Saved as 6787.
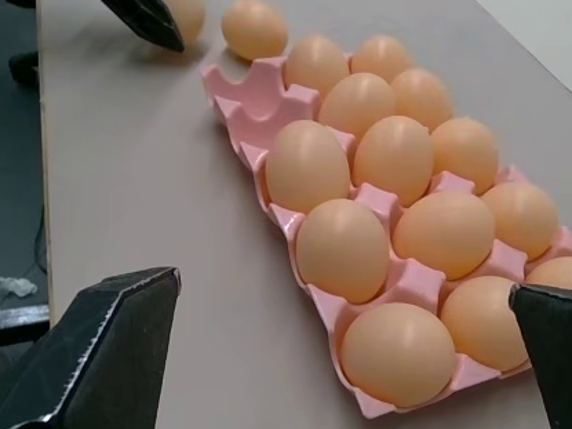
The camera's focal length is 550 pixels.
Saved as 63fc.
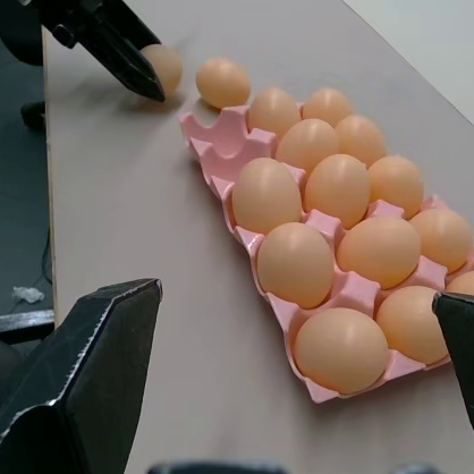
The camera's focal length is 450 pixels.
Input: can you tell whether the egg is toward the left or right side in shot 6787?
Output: right
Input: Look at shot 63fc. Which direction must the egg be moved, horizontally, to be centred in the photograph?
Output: left
